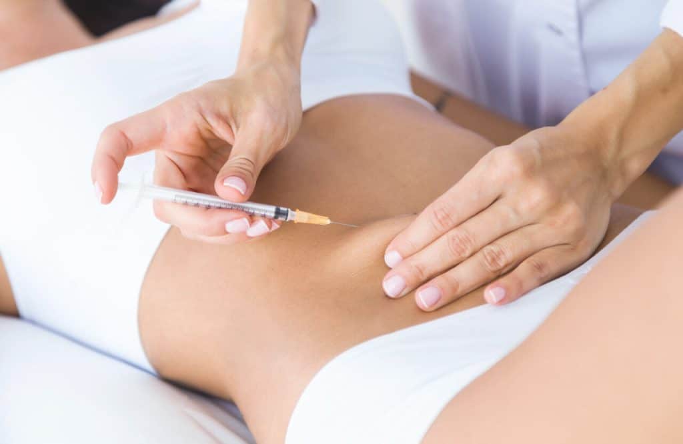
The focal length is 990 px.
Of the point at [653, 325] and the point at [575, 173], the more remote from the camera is the point at [575, 173].
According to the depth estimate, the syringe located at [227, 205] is 47 centimetres from the camera.
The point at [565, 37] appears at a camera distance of 64 centimetres.
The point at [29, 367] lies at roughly 53 centimetres from the camera.
